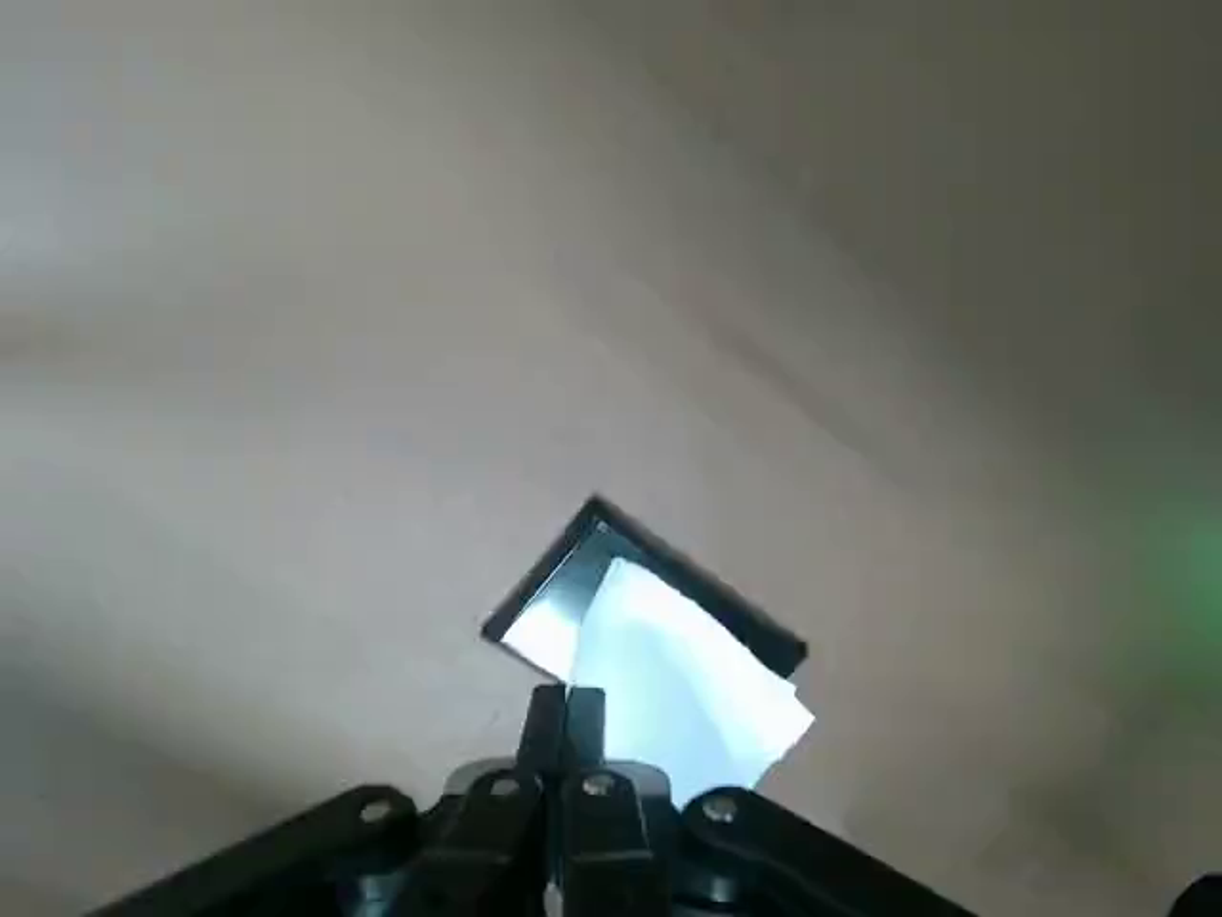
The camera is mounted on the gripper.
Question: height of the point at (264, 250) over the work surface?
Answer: 0 centimeters.

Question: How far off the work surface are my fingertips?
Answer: 34 centimeters.

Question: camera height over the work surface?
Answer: 47 centimeters.

